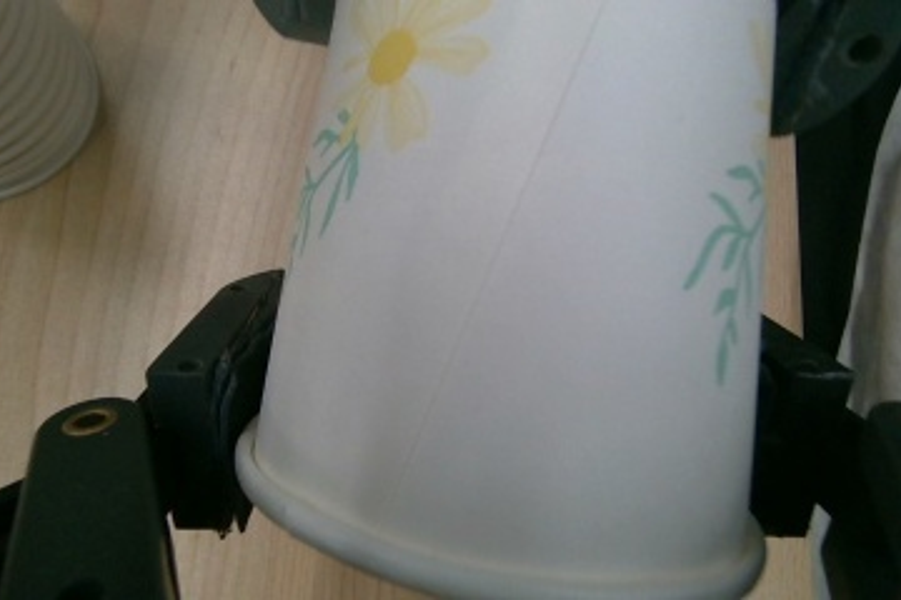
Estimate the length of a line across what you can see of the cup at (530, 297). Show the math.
True size ≈ 5.6 cm
Endpoints: (283, 291), (758, 303)
Size in the image = sqrt((758 - 283)^2 + (303 - 291)^2) = 475 px
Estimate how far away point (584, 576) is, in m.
0.055
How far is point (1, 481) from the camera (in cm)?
14.8
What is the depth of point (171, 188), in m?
0.171
